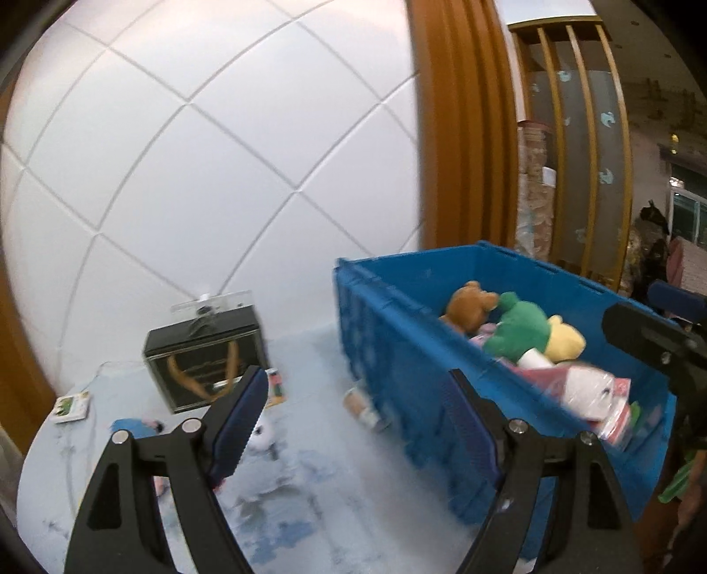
Is the spot at pixel (x=253, y=320) in excess of 30 centimeters from the lens? True or false?
=> True
Tell me the distance from the viewpoint to the green plush seen at (x=522, y=329). In centimetres, please.
=> Around 41 centimeters
The white plush seen at (x=263, y=435) and the small bottle seen at (x=365, y=409): which is further from the camera?
=> The small bottle
What's the additional depth of the brown bear seen at (x=469, y=305) compared with the yellow plush seen at (x=566, y=340) in centimetres?
=> Around 19 centimeters
What is the true 3D distance from the green plush seen at (x=522, y=329) to the small bottle seen at (x=365, y=409) in centimetres?
=> Around 33 centimeters
Which is at a greater distance from the camera, the black gift bag seen at (x=206, y=362) or the pale blue table seen at (x=309, y=508)?
=> The black gift bag
